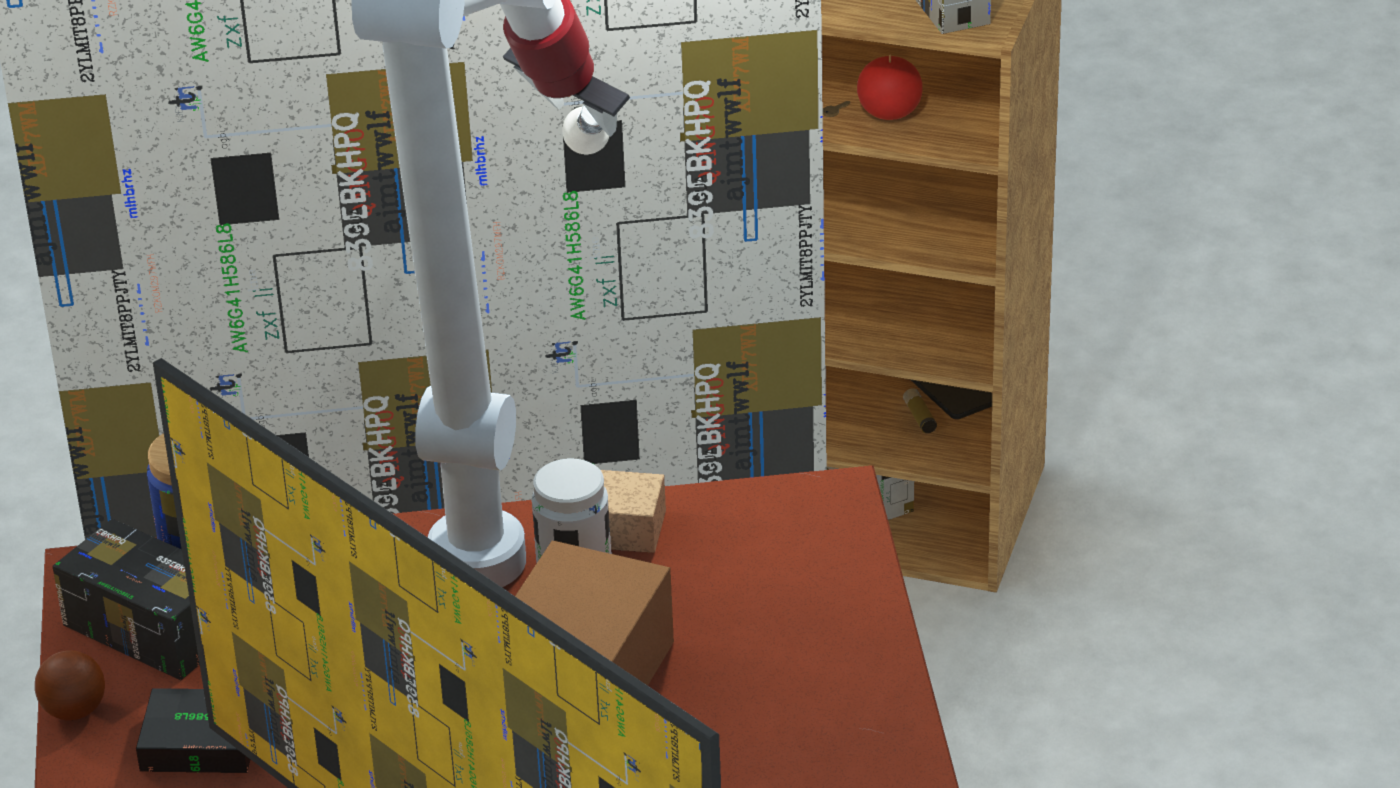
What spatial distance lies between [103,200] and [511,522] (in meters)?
0.559

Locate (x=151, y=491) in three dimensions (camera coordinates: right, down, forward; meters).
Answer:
(-0.461, 0.082, 2.920)

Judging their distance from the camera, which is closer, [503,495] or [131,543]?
[131,543]

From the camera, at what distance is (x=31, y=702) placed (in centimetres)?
425.3

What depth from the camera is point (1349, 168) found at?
510.4cm

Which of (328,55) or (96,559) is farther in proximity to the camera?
(328,55)

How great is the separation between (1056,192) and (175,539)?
7.843 feet

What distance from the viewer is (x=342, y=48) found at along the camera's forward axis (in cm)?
317.8

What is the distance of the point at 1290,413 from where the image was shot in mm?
4638

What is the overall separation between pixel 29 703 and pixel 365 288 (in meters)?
1.146

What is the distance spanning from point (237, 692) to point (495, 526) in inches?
14.11

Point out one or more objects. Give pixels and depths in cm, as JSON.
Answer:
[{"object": "box", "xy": [183, 736], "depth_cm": 278.4}, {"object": "jar", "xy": [570, 506], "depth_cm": 288.8}]

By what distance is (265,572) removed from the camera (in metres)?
2.526

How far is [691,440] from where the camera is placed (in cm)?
349.7

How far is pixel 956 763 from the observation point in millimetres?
4116

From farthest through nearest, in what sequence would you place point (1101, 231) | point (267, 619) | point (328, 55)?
point (1101, 231) > point (328, 55) > point (267, 619)

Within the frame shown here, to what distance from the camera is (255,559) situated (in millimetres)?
2529

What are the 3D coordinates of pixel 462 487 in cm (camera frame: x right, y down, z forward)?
(-19.8, 7.8, 290.5)
